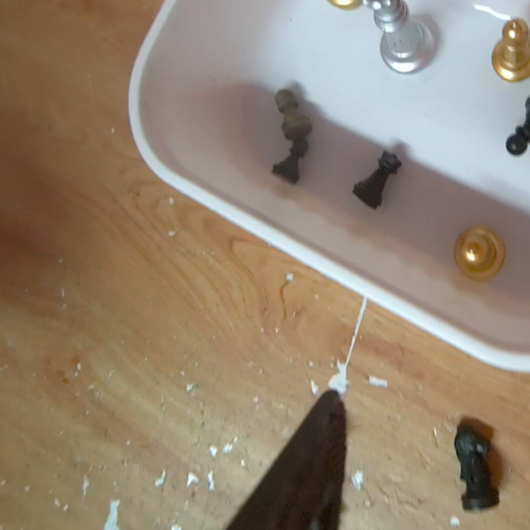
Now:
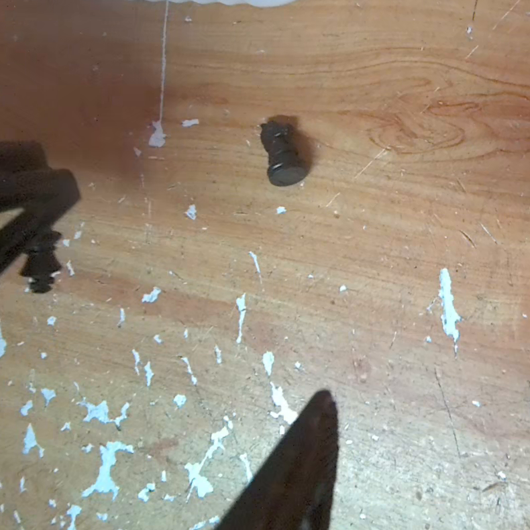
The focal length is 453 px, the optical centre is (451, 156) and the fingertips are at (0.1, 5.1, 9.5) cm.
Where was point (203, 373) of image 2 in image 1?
out of view
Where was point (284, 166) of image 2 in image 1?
[479, 495]
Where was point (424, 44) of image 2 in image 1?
out of view
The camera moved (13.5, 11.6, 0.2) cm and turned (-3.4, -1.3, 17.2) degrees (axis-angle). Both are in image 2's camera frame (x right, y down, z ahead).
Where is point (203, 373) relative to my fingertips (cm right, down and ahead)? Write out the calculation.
Same point in image 1: out of view, so can't triangulate
Estimated depth ≈ 22.0 cm
Right of the camera ≈ -12.1 cm
Down from the camera ≈ 9.9 cm
Offset = (right, down, depth) - fingertips = (-12.1, 9.9, 22.0) - (0.1, 5.1, 9.5) = (-12.2, 4.8, 12.5) cm
Would closing now pinch that exact spot? no
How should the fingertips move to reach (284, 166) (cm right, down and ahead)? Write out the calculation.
Same point in image 1: (479, 495)
Lens distortion: small
Without the rotation = (479, 495) rotated by (3.4, 1.3, -17.2) degrees = (579, 433)
Disparity in x = 579 - 284 = 295 px
Pixels from centre = 579 - 451 = 128 px
Depth = (focal length · move right - pixels from centre · move ahead) / disparity = (453 · 13.5 - 128 · 0.2) / 295 = (6115.5 - 25.6) / 295 = 6089.9 / 295 = 20.6 cm
Right of the camera = (x - centre x) · depth / focal length = (284 - 451) · 20.6 / 453 = -7.6 cm
Down from the camera = (y - centre y) · depth / focal length = (166 - 156) · 20.6 / 453 = 0.5 cm
Offset = (right, down, depth) - fingertips = (-7.6, 0.5, 20.6) - (0.1, 5.1, 9.5) = (-7.7, -4.6, 11.1) cm
Would closing now pinch that exact spot? no
